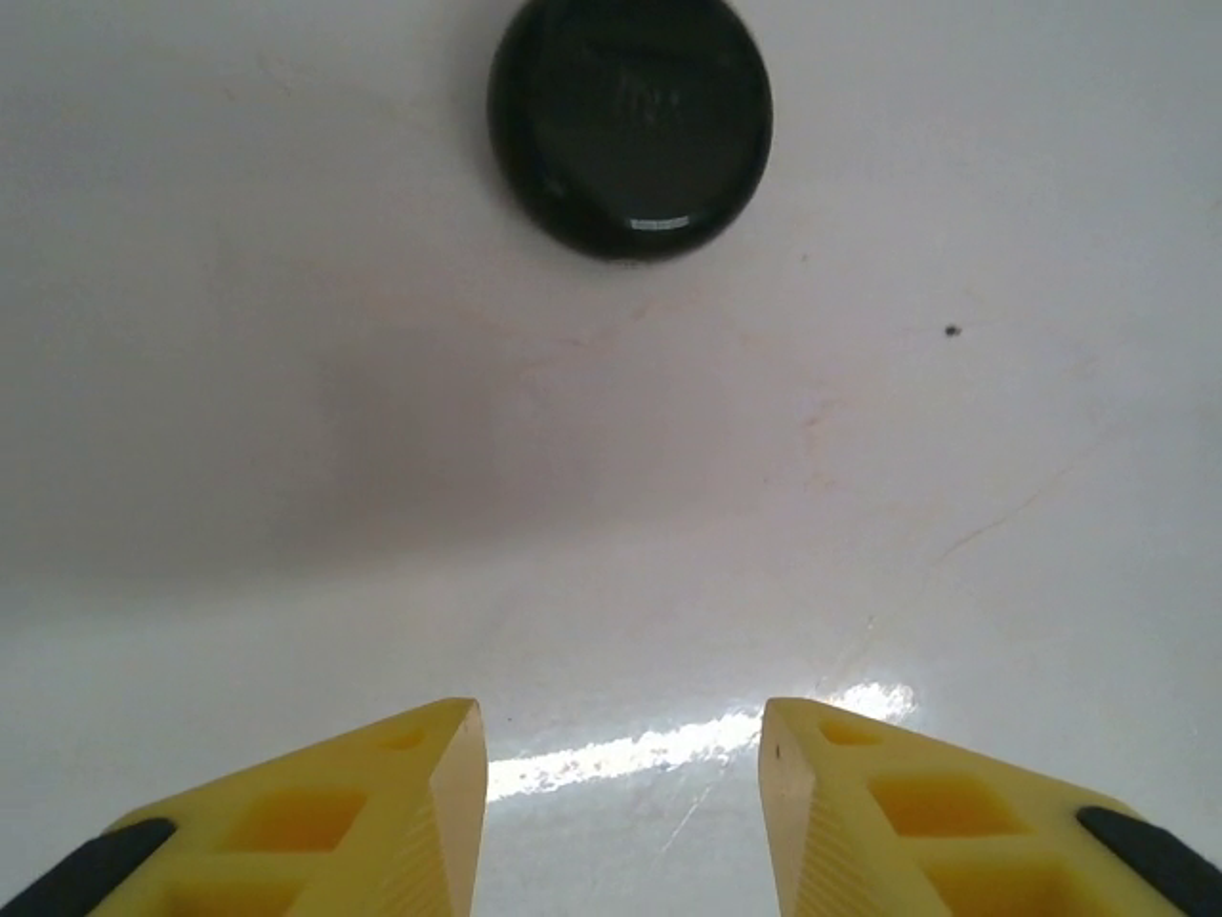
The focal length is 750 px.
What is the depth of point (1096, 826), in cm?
6.1
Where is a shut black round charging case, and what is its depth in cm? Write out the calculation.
Pixel: (631, 125)
Opposite edges: (489, 130), (772, 130)
Apparent size = 772 − 489 = 283 px
Actual size ≈ 4.9 cm
Distance from the camera = focal length × actual size / apparent size = 750 × 4.9 / 283 = 13.0 cm
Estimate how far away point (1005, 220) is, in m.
0.161
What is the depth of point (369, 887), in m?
0.055
